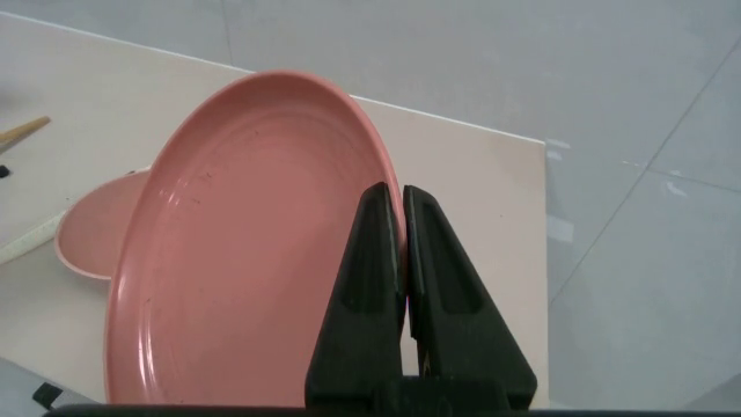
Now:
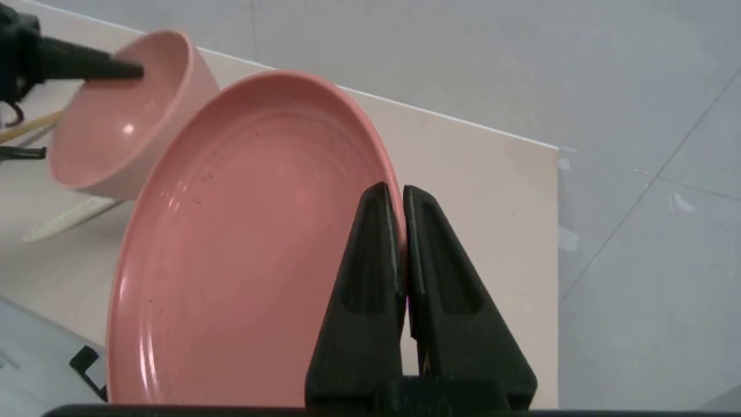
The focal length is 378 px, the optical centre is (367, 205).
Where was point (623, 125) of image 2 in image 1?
[609, 116]
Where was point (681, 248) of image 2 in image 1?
[677, 243]
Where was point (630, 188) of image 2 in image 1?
[621, 181]
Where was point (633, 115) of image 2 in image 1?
[619, 104]
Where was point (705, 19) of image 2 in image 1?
out of view
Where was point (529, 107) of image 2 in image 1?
[513, 101]
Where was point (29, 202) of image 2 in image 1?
out of view
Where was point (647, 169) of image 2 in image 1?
[637, 161]
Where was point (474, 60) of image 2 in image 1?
[454, 55]
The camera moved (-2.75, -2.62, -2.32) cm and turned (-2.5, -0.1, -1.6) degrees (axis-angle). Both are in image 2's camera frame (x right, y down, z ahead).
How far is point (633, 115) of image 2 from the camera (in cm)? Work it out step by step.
In image 1: (619, 104)
Lens distortion: small
Without the rotation = (619, 104) rotated by (2.5, 0.1, 1.6) degrees = (626, 93)
Shift in y = 93 - 115 = -22 px
Pixels from centre = 93 - 205 = -112 px
Depth = (focal length * move down - pixels from centre * move ahead) / shift = (378 * (-2.62) - (-112) * (-2.32)) / (-22) = (-990.36 - 259.84) / (-22) = -1250.2 / (-22) = 56.8 cm
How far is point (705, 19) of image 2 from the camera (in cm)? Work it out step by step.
In image 1: out of view, so can't triangulate
Depth: about 47.9 cm
